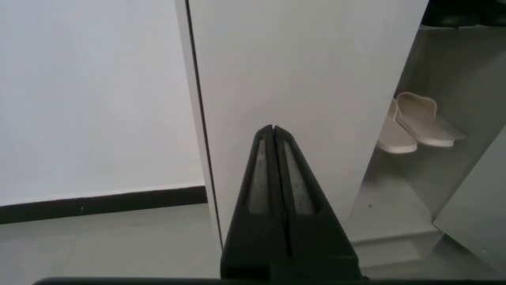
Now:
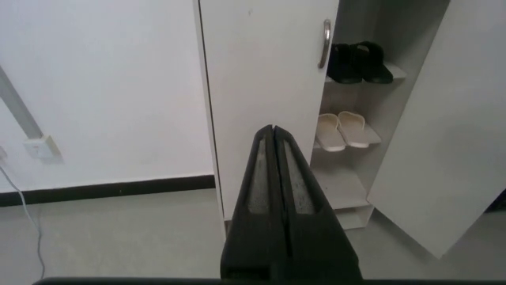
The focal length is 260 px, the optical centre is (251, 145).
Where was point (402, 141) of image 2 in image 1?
out of view
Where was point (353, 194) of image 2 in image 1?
[412, 216]
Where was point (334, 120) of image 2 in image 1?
[392, 107]
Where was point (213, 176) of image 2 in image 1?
[203, 188]
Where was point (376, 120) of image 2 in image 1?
[456, 105]
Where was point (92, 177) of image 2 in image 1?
[38, 191]
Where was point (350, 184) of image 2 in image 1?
[405, 201]
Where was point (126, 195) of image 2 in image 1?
[89, 214]
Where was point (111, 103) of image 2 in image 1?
[47, 82]
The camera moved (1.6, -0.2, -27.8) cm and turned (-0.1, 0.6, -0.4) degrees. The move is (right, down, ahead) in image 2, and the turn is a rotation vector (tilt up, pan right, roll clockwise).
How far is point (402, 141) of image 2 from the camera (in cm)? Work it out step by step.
In image 1: out of view, so can't triangulate
Estimated depth ≈ 66.9 cm
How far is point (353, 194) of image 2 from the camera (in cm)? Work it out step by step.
In image 1: (412, 216)
Lens distortion: small
With the camera's turn undone = (412, 216) rotated by (0.1, -0.6, 0.4) degrees = (408, 216)
Disparity in x = 408 - 353 = 55 px
Pixels from centre = 408 - 251 = 157 px
Depth = (focal length * move right - pixels from centre * move ahead) / disparity = (260 * 1.6 - 157 * (-27.8)) / 55 = (416 - (-4364.6)) / 55 = 4780.6 / 55 = 86.9 cm
